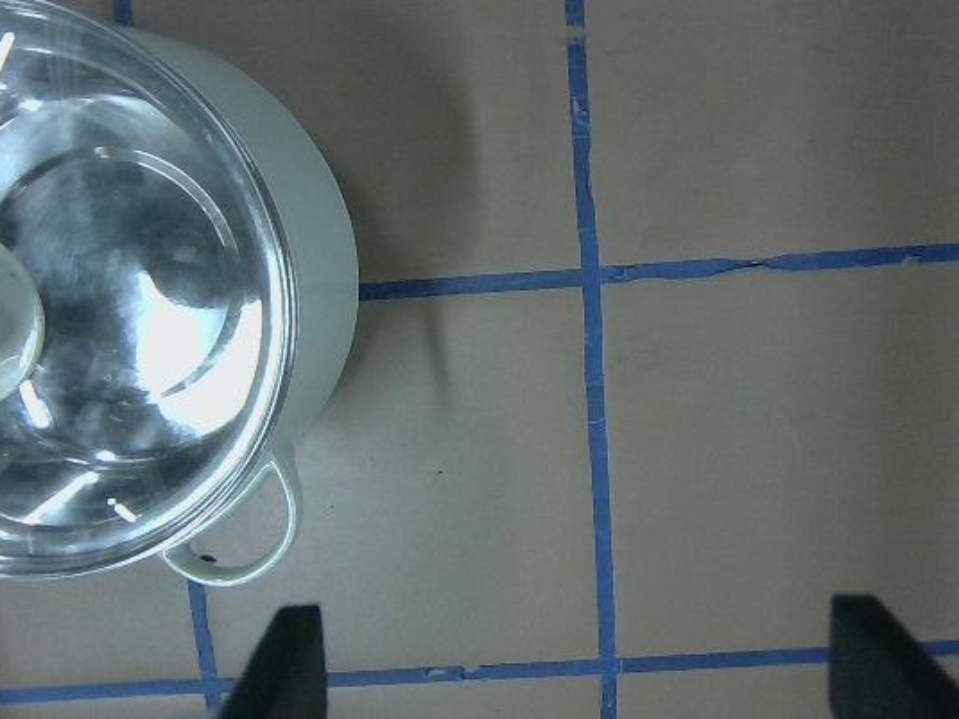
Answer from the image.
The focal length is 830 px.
Query: The pot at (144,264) is to the right of the end effector, true? (yes/no)
Result: no
Query: How far forward along the gripper's pointing direction does the pot sit relative to the gripper's fingertips? Measure in m.
Result: 0.274
Query: Does the hand have to go higher or lower in its camera image to point at the pot?
Result: up
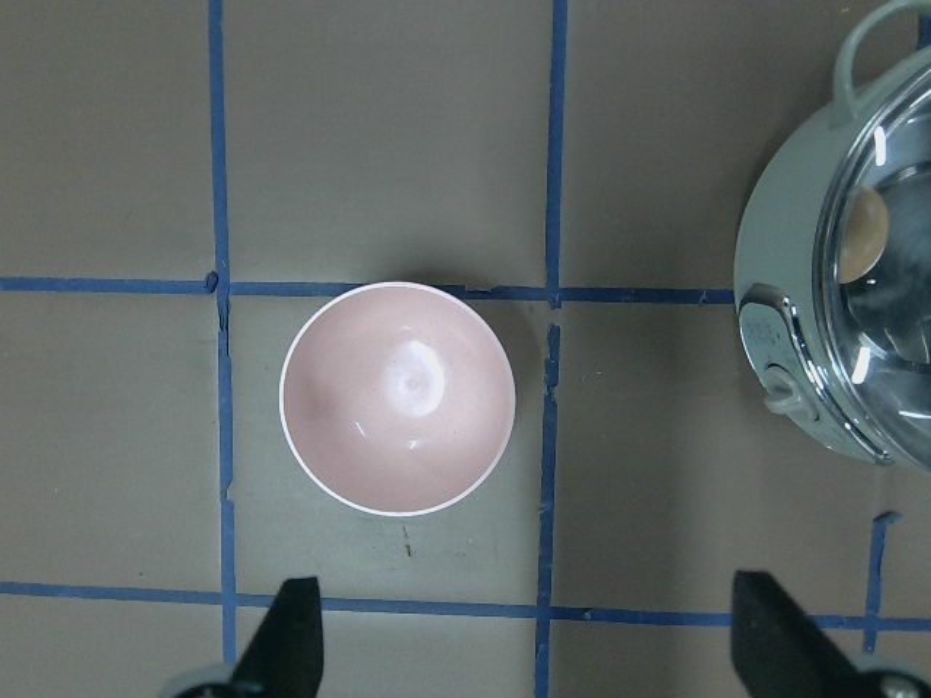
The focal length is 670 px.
Query: The pot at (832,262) is to the right of the end effector, true? (yes/no)
Result: yes
Query: How far forward along the gripper's pointing direction does the pot sit relative to the gripper's fingertips? Measure in m.
Result: 0.195
Query: Does the hand have to go higher or lower in its camera image to point at the pot?
Result: up
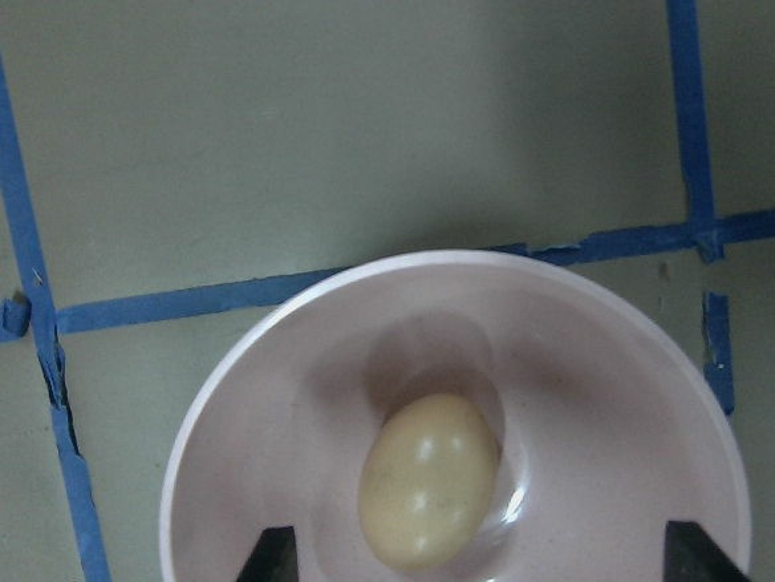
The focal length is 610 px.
Query: The egg is to the right of the end effector, true? (yes/no)
Result: no
Query: How far forward along the gripper's pointing direction does the egg sit relative to the gripper's fingertips? Measure in m.
Result: 0.034
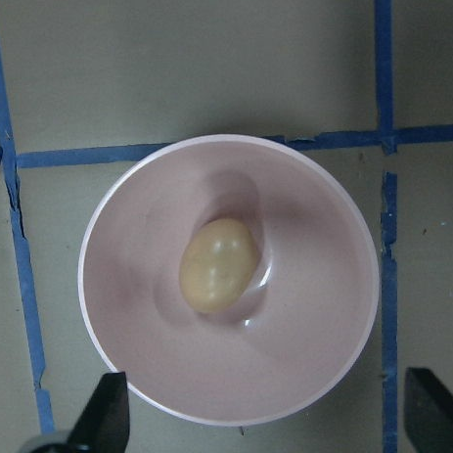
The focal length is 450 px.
Query: The egg is to the right of the end effector, true? (yes/no)
Result: no
Query: How far forward along the gripper's pointing direction does the egg sit relative to the gripper's fingertips? Measure in m.
Result: 0.104
